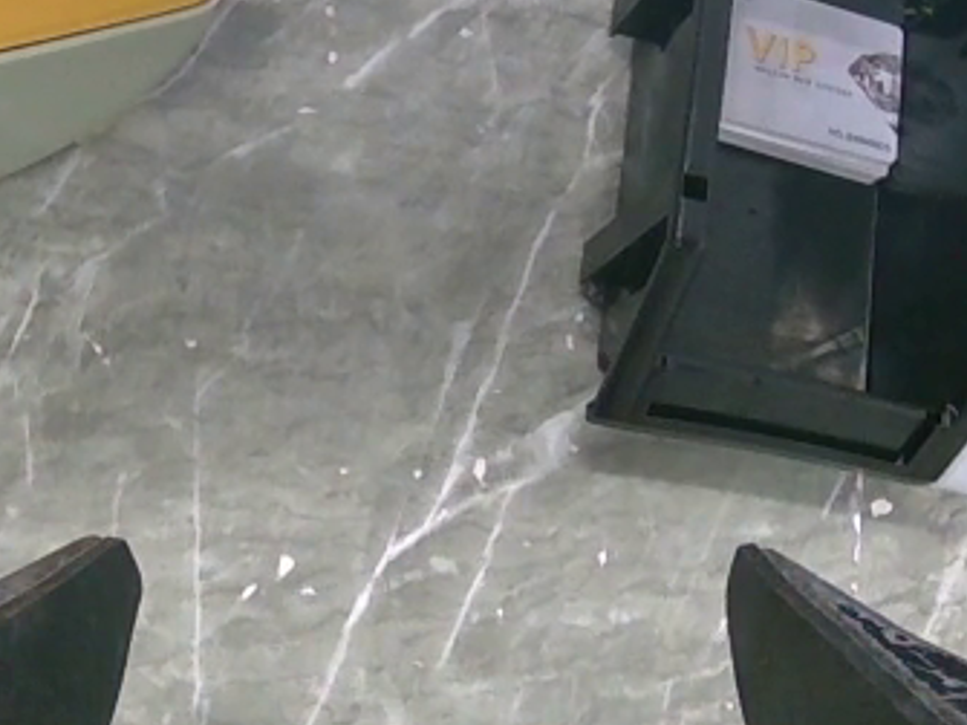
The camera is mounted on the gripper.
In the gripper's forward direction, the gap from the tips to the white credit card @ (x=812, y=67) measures 27 cm.
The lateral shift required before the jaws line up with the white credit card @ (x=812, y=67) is 11 cm right.
